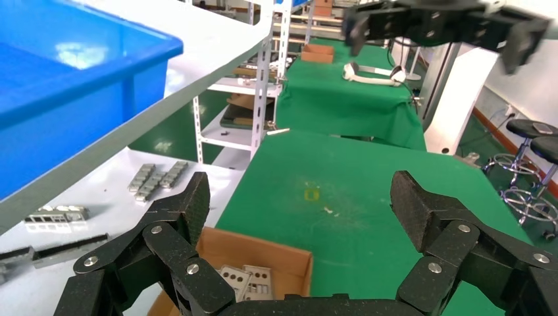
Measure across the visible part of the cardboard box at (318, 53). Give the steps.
True span ≈ 18.1 cm
Opposite edges: (302, 51), (333, 55)
Span in the image = sqrt((333 - 302)^2 + (55 - 51)^2) = 31 px
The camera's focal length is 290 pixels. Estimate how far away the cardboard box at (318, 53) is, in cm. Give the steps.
Distance from the camera = focal length * true span / span in the image = 290 * 18.1 / 31 = 169.3 cm
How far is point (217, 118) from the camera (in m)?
1.923
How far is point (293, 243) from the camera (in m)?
0.510
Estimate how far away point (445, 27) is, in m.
0.254
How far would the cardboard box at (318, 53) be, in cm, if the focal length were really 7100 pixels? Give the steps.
Distance from the camera = focal length * true span / span in the image = 7100 * 18.1 / 31 = 4145.5 cm
